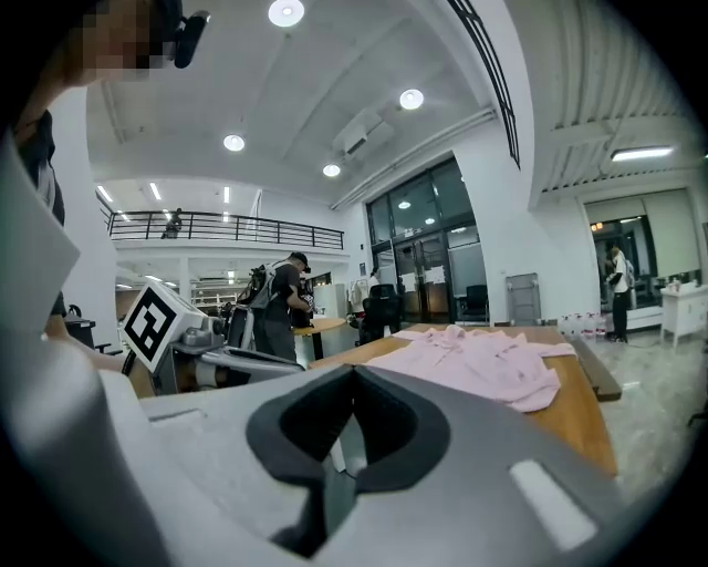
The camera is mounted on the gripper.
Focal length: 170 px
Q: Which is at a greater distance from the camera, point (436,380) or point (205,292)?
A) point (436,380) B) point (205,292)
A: B
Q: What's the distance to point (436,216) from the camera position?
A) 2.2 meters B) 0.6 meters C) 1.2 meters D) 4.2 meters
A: D
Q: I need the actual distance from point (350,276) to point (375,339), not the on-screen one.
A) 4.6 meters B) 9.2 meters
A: A
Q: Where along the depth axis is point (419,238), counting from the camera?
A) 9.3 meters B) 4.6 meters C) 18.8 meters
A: B
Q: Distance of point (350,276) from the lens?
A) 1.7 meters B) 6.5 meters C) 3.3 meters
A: B
